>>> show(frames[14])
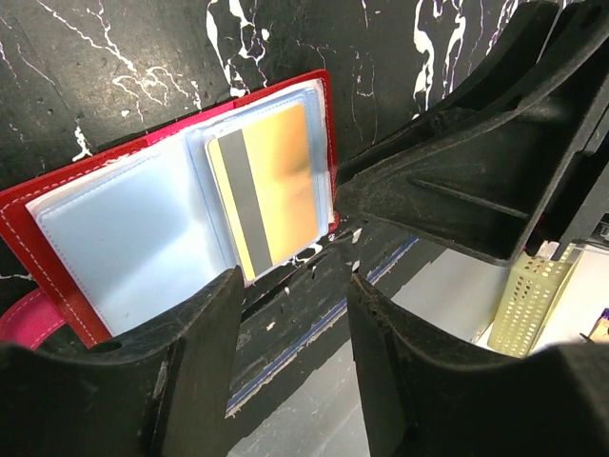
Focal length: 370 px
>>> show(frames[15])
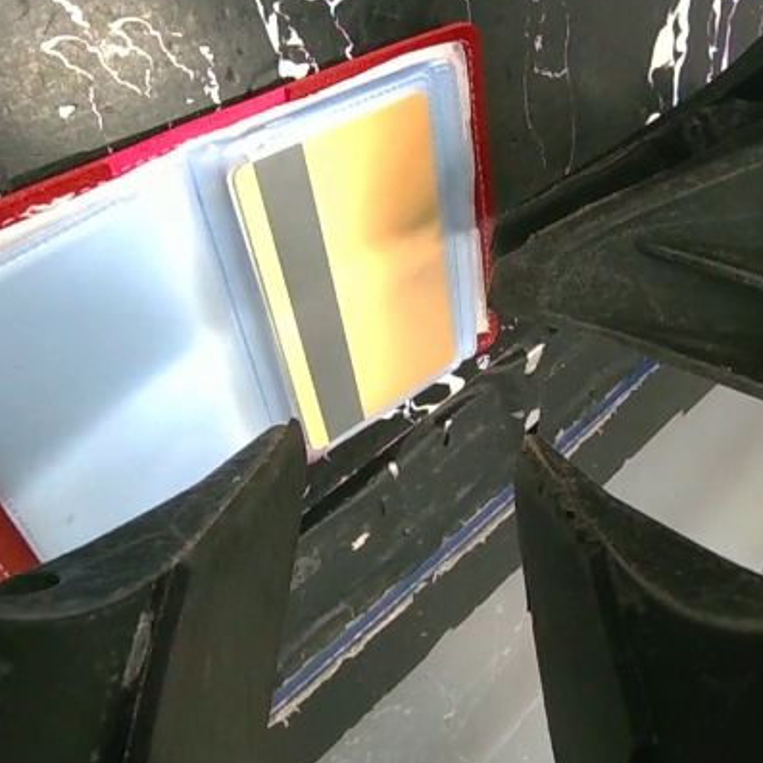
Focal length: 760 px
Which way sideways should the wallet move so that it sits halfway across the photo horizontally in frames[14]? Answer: right
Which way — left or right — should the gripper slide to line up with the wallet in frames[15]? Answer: left
